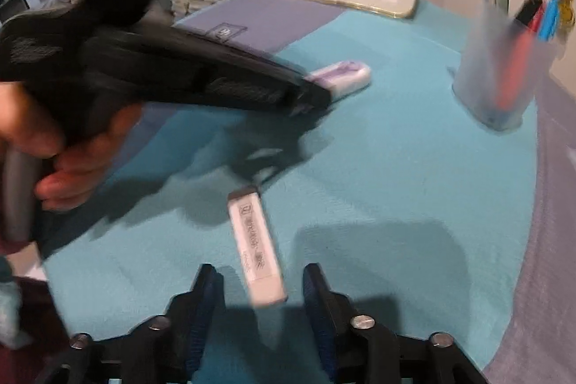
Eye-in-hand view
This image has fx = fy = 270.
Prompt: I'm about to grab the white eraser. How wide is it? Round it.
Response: 2 cm

